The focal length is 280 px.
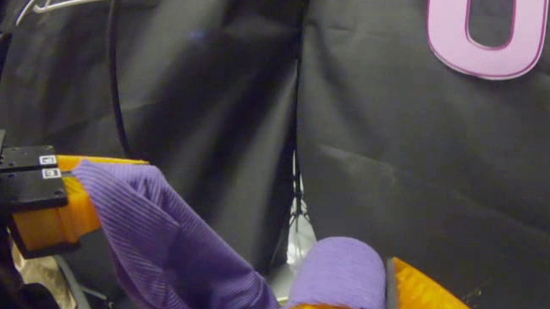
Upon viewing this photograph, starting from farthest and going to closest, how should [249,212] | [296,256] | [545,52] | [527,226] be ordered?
[296,256] → [249,212] → [527,226] → [545,52]

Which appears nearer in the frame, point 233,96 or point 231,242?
point 233,96

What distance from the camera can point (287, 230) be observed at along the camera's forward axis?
2.966 ft

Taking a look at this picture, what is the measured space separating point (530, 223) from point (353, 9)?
26.69 inches

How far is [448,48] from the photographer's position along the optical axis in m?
0.41

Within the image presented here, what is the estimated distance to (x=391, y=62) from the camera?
1.690ft

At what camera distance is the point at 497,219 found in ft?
1.27

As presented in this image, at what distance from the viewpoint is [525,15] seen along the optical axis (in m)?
0.26

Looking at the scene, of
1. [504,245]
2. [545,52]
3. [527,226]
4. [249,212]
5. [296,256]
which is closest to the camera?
[545,52]

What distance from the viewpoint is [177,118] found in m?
0.58

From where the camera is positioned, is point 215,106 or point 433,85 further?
point 215,106

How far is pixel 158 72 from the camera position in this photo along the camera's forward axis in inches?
20.00

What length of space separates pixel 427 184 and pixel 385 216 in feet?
0.52

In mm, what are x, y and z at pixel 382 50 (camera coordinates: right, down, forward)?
(221, -267, 524)

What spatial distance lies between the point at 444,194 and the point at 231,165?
0.52 metres

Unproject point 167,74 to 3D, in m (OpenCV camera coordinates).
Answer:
(-0.243, -0.181, 0.523)

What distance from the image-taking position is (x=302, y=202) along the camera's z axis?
877mm

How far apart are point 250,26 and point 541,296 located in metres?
1.01

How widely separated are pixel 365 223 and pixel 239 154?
39.2 centimetres

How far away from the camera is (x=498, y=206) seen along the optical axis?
38.0 centimetres

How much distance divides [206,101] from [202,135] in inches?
3.59

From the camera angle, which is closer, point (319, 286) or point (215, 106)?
point (319, 286)

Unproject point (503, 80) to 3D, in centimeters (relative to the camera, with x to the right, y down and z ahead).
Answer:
(39.1, -15.9, 33.2)
